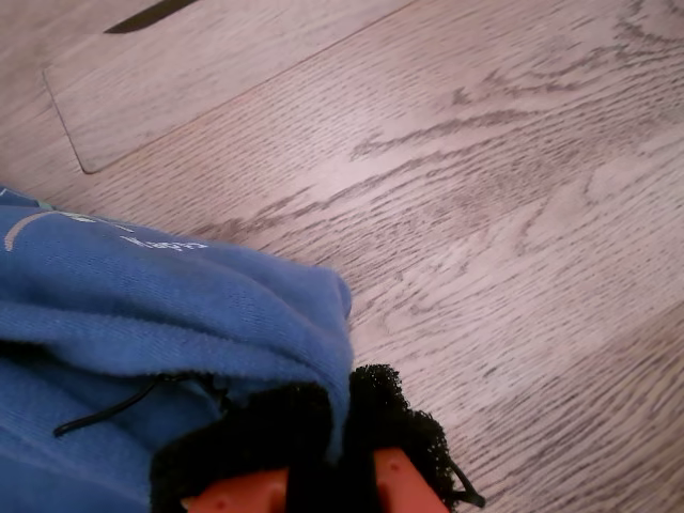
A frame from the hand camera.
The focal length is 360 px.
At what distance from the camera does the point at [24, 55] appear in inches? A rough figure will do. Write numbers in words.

Seven inches

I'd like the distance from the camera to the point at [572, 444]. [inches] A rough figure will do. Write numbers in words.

Six inches

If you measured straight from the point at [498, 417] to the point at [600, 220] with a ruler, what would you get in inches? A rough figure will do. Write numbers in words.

Four inches

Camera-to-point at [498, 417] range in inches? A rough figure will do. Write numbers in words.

Six inches

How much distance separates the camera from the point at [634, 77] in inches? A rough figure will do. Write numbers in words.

Six inches

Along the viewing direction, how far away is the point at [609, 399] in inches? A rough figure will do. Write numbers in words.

Six inches

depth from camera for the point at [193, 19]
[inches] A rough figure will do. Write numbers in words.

Seven inches

